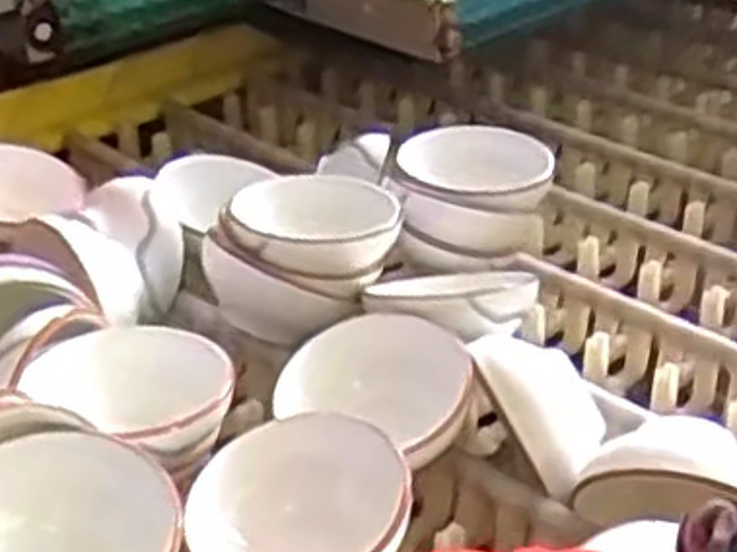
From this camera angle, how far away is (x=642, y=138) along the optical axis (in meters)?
1.075

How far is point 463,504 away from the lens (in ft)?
2.245

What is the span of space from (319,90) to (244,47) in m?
0.084

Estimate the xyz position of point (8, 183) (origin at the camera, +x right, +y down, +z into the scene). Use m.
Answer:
(-0.275, -0.072, 0.948)

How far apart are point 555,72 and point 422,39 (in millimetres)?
202

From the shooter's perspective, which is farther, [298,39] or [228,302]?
[298,39]

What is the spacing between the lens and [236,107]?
1.156 metres

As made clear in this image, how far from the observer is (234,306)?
0.753 m

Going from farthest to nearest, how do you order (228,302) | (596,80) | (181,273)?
1. (596,80)
2. (181,273)
3. (228,302)

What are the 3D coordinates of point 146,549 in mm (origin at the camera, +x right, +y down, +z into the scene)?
(-102, 126, 581)

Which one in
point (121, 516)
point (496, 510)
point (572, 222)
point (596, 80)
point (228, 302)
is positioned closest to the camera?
point (121, 516)

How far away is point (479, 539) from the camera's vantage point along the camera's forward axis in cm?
68.6

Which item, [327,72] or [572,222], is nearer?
[572,222]

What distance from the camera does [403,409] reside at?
72.4cm

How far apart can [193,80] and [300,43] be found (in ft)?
0.430

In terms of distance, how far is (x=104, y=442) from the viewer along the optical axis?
0.582 m

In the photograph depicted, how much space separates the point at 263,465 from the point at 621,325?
30.8 cm

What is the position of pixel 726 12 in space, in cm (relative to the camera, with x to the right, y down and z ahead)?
(39.1, -28.8, 127.2)

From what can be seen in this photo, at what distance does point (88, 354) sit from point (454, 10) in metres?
0.414

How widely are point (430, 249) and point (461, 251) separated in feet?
0.069

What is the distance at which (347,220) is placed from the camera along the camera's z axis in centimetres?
79.1

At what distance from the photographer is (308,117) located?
110.0 cm
